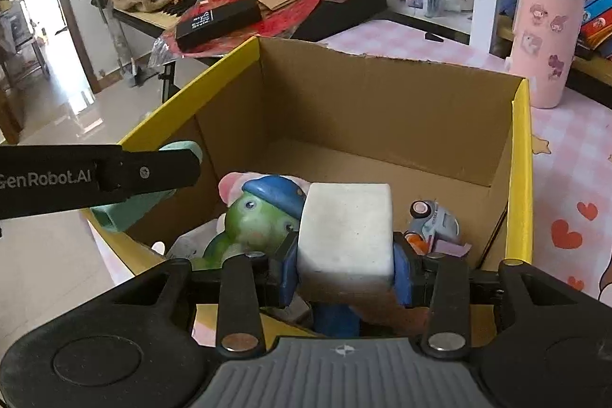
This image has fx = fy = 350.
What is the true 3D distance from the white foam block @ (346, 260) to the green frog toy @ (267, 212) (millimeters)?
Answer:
73 mm
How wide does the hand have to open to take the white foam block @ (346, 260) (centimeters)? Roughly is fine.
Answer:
3 cm
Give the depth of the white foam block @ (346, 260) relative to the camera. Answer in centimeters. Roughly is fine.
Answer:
12 cm
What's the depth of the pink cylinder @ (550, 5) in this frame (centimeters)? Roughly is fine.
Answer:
34 cm
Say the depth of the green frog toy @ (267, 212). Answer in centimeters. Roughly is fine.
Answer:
18 cm
